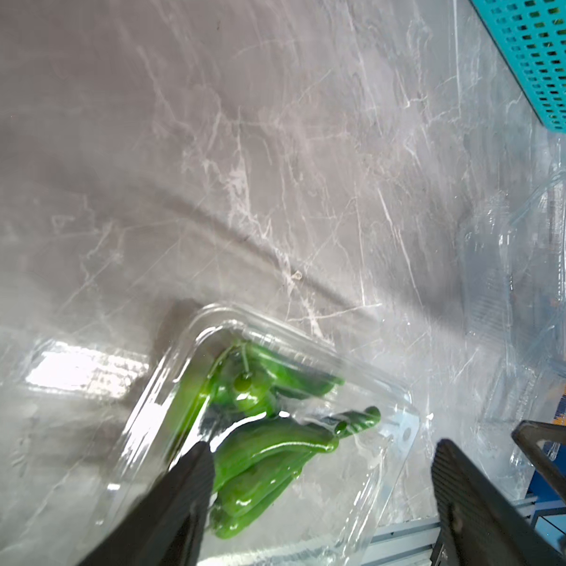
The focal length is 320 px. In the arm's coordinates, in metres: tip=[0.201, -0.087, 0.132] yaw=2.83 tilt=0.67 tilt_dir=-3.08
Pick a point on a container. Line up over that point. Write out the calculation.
Container: pixel (246, 378)
Where the gripper would land: (208, 329)
Gap right in the image: about 0.003 m
Gap up in the image: about -0.010 m
Image right, in the arm's axes = (cos(yaw), sin(yaw)) = (cos(2.83), sin(2.83)) = (-0.952, 0.307)
Image up, in the arm's axes = (-sin(yaw), cos(yaw)) = (-0.307, -0.952)
Move = gap right * image right + gap up * image up = 0.003 * (-0.952, 0.307) + (-0.010) * (-0.307, -0.952) = (0.000, 0.010) m
Target = tip + move = (0.201, -0.087) + (0.000, 0.010) = (0.201, -0.077) m
Length of the move = sqrt(0.000^2 + 0.010^2) = 0.010 m
Lined up already (within 0.02 m)? 0.010 < 0.02, so yes
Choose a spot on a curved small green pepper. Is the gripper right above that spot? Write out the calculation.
Curved small green pepper: pixel (261, 439)
Where the gripper would land: (208, 329)
Gap right in the image: about 0.010 m
Gap up in the image: about -0.047 m
Image right, in the arm's axes = (cos(yaw), sin(yaw)) = (cos(2.83), sin(2.83)) = (-0.952, 0.307)
Image up, in the arm's axes = (-sin(yaw), cos(yaw)) = (-0.307, -0.952)
Move = gap right * image right + gap up * image up = 0.010 * (-0.952, 0.307) + (-0.047) * (-0.307, -0.952) = (0.005, 0.048) m
Target = tip + move = (0.201, -0.087) + (0.005, 0.048) = (0.206, -0.039) m
Length of the move = sqrt(0.005^2 + 0.048^2) = 0.048 m
Lined up (within 0.02 m)? 0.048 >= 0.02, so no
